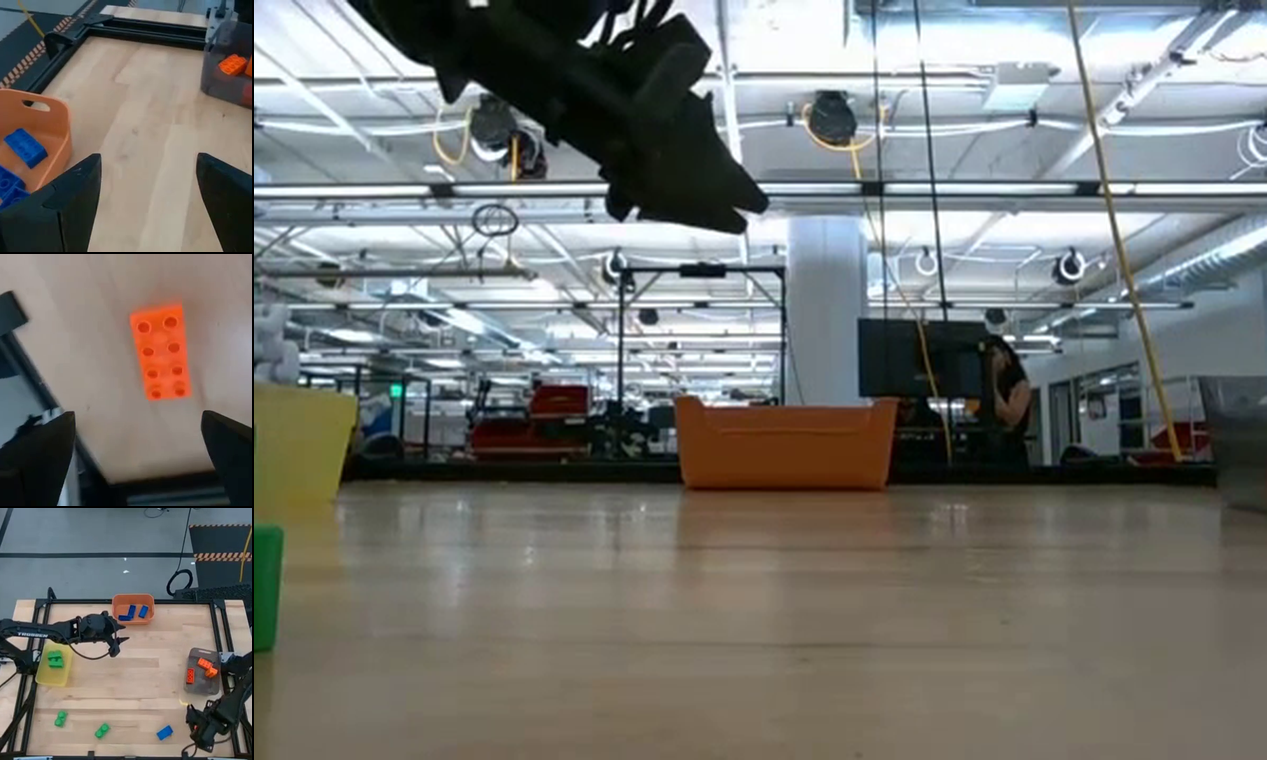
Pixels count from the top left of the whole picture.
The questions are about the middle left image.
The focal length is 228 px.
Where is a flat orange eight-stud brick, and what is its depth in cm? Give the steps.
Pixel: (161, 351)
Opposite edges: (138, 356), (186, 349)
Size in the image = sqrt((186 - 138)^2 + (356 - 349)^2) = 49 px
Real size: about 3.1 cm
Depth = focal length * real size / size in the image = 228 * 3.1 / 49 = 14.4 cm
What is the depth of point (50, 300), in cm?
16.7
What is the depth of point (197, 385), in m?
0.176
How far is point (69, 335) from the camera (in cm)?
17.8
